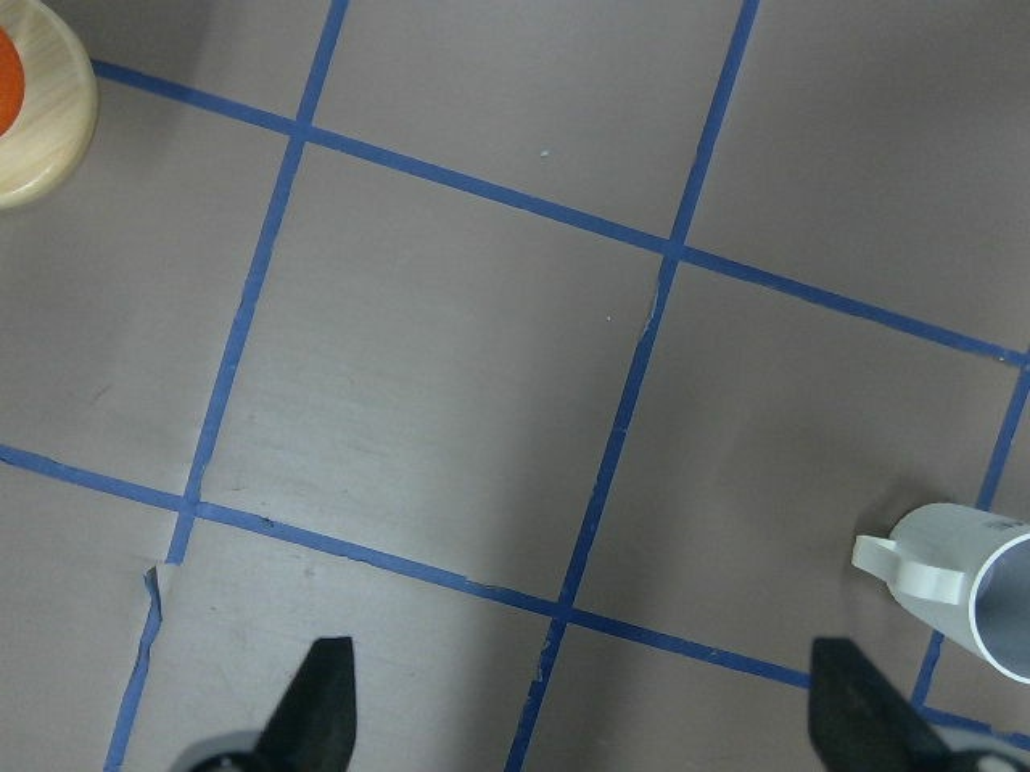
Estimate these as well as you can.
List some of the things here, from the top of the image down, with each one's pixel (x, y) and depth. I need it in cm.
orange round object: [12, 69]; 40.2 cm
cream plate: [52, 131]; 42.6 cm
white mug: [964, 571]; 39.4 cm

